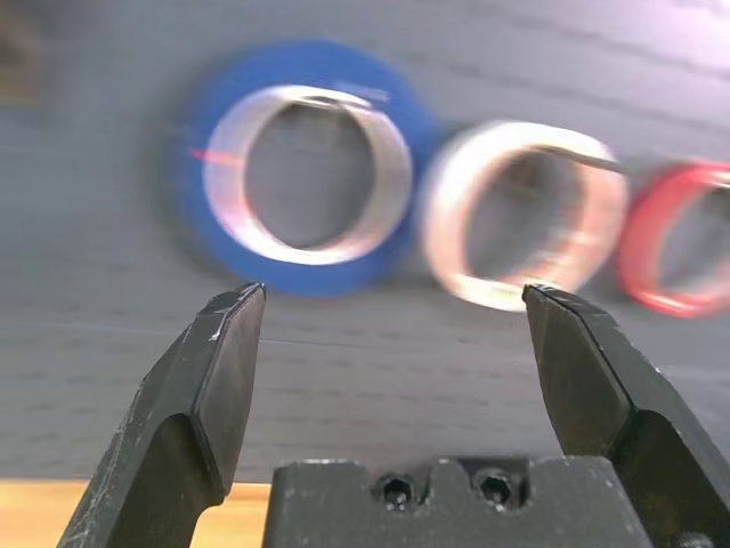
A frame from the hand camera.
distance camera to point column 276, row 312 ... 24.9 cm.
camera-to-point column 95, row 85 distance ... 18.7 cm.
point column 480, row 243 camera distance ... 24.9 cm.
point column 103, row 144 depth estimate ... 19.8 cm.
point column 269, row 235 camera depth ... 22.5 cm.
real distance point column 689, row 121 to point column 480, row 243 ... 12.4 cm.
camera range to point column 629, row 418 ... 7.8 cm.
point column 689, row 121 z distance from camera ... 23.5 cm.
